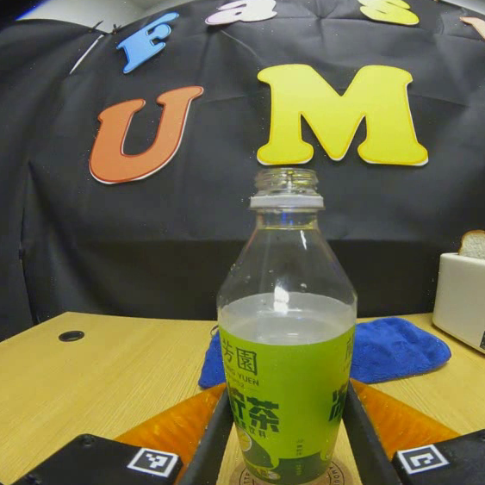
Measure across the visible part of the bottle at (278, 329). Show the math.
Physical span ≈ 4.9 cm
Opposite edges: (219, 329), (353, 329)
Apparent span = 353 − 219 = 134 px
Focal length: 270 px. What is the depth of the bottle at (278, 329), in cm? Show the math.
Depth = focal length × physical span ÷ apparent span = 270 × 4.9 ÷ 134 = 9.9 cm
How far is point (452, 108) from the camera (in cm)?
41.9
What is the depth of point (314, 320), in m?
0.091
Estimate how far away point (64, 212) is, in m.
0.490
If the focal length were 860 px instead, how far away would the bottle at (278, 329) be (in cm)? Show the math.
Depth = focal length × physical span ÷ apparent span = 860 × 4.9 ÷ 134 = 31.4 cm
